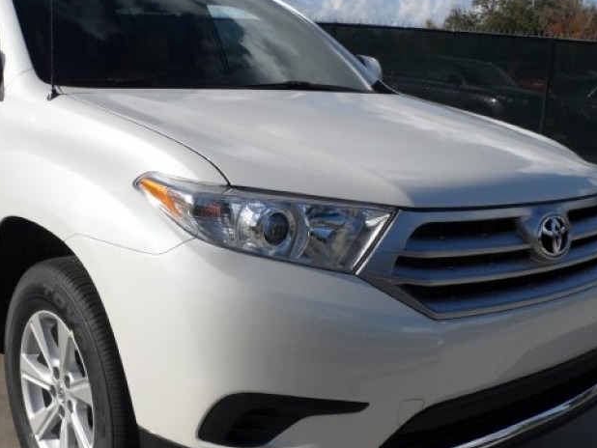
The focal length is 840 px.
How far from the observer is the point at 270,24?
12.9 ft

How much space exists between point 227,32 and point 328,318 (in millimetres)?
1980

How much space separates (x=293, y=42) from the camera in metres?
3.90

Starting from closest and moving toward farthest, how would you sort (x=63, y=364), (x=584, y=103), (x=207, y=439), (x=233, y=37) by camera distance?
(x=207, y=439) < (x=63, y=364) < (x=233, y=37) < (x=584, y=103)

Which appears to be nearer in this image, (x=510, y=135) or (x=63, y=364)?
(x=63, y=364)

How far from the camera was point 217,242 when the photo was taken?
210 cm

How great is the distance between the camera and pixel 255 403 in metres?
2.08

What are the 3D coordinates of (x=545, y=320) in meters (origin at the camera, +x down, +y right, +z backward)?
(0.28, 0.70, -2.45)

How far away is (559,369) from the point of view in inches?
101

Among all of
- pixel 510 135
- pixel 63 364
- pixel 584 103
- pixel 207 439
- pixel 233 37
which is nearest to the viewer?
pixel 207 439

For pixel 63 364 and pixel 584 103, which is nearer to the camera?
pixel 63 364

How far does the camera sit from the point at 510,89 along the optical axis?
415 inches

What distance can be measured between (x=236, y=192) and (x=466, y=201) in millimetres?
640

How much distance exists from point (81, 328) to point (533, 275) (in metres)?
1.31

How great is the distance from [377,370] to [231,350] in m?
0.37

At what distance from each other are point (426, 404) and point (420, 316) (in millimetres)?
238

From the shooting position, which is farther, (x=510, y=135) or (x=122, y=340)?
(x=510, y=135)

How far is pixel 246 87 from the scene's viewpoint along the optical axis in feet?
10.8

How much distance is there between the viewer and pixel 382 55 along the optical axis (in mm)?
10258

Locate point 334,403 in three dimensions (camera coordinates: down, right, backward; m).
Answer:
(0.45, 0.09, -2.12)

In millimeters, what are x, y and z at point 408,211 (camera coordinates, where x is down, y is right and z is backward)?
(-30, 283, -2224)

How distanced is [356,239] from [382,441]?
53cm

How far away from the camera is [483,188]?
2407 millimetres
